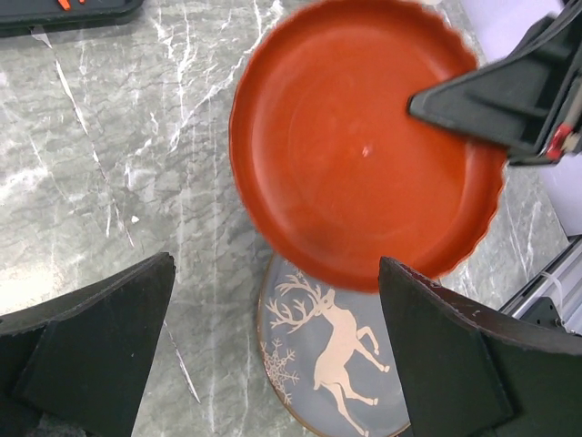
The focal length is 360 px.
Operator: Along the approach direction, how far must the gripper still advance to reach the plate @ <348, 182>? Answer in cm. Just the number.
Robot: 7.6
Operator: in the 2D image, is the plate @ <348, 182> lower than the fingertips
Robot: no
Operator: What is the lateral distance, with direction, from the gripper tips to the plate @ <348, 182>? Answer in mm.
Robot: right: 41
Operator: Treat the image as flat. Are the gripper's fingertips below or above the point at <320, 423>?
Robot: above
